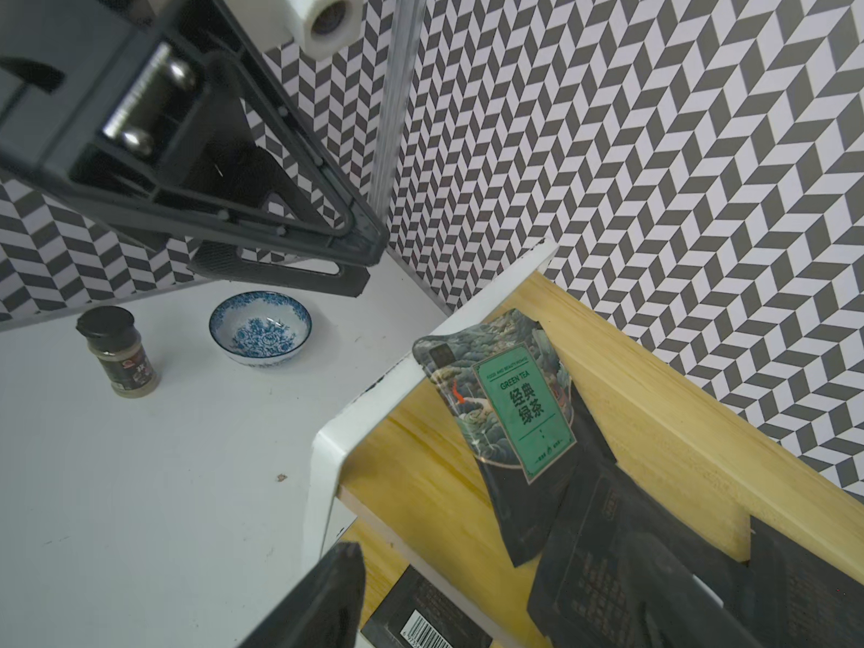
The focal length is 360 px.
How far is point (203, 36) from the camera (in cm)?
10.7
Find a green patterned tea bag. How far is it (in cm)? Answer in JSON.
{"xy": [499, 375], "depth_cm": 16.3}
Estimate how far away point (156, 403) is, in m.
0.45
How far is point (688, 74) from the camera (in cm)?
37.8
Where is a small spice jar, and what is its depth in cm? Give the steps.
Position in the image: (106, 323)
Edges: (96, 307), (147, 393)
Span in the image = sqrt((147 - 96)^2 + (393 - 307)^2) = 100 px
Physical span ≈ 11.0 cm
Distance = focal length * physical span / span in the image = 360 * 11.0 / 100 = 39.6 cm
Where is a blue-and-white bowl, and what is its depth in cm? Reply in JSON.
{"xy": [259, 323], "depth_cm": 57.5}
